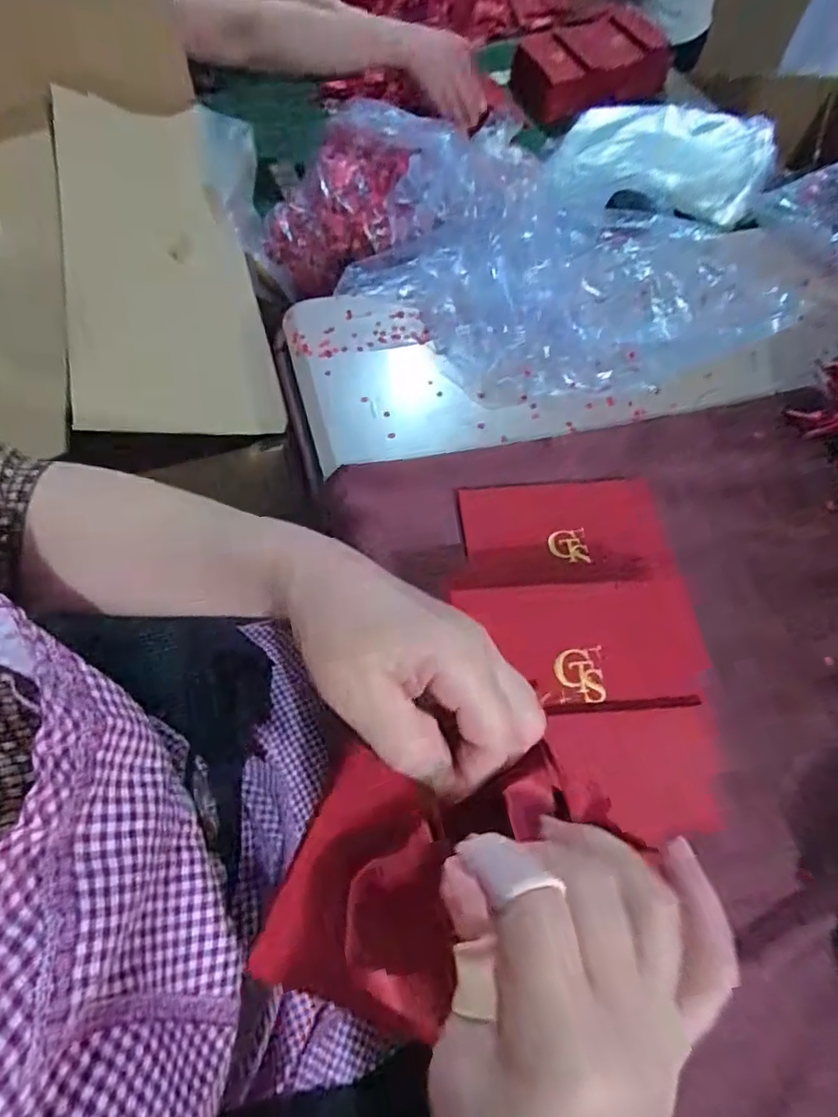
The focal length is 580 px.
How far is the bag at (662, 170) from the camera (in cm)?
95.3
